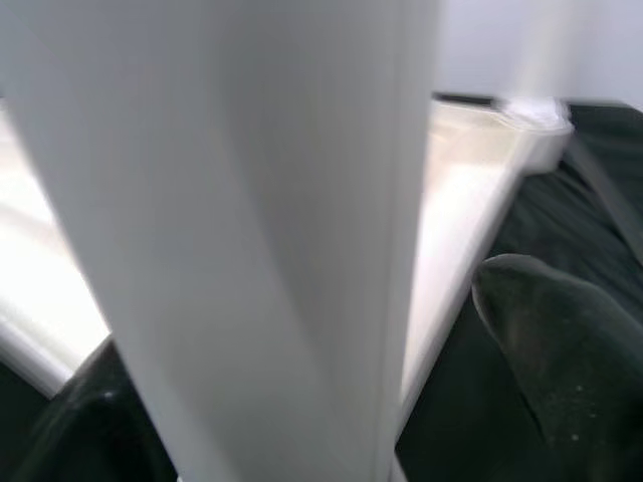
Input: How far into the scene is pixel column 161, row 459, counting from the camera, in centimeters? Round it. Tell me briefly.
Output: Maybe 7 cm.
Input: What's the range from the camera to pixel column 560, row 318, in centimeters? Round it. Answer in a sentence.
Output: It's 7 cm away.
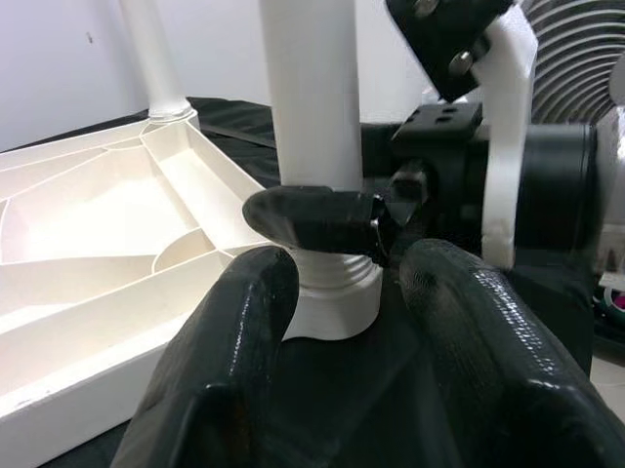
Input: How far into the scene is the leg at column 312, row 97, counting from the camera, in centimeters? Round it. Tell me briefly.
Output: Maybe 15 cm.
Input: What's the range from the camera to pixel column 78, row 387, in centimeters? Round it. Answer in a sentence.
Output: It's 14 cm away.
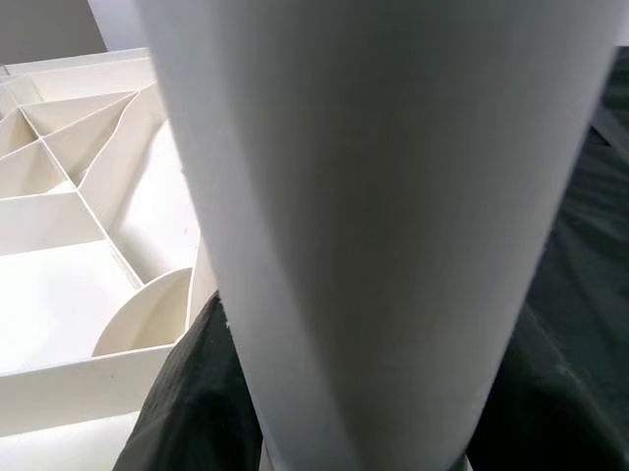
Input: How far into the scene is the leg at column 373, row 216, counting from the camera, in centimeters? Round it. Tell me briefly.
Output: Maybe 5 cm.
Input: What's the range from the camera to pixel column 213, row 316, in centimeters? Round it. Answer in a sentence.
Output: It's 7 cm away.
